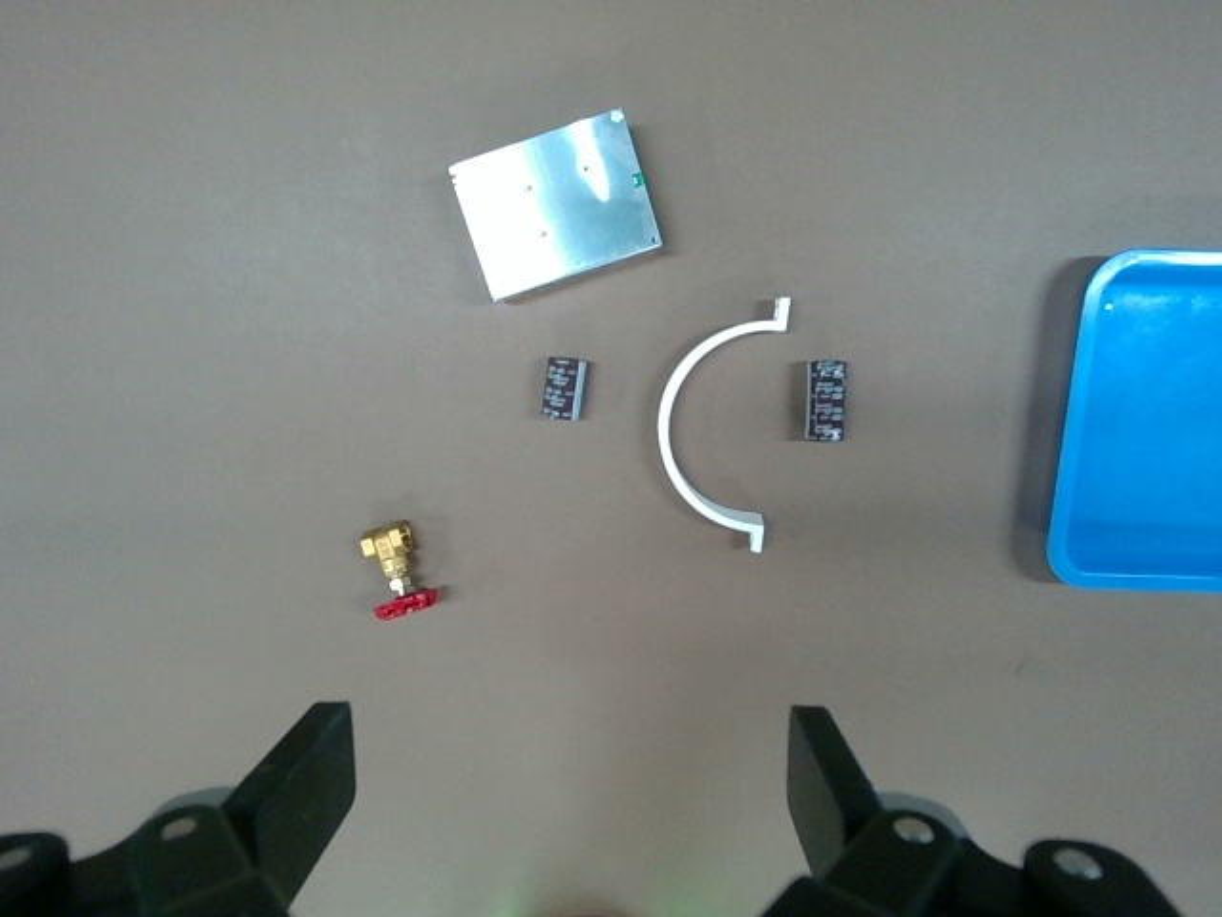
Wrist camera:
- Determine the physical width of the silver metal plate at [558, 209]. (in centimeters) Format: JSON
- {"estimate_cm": 13.0}
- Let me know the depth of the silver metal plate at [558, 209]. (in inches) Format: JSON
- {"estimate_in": 20.9}
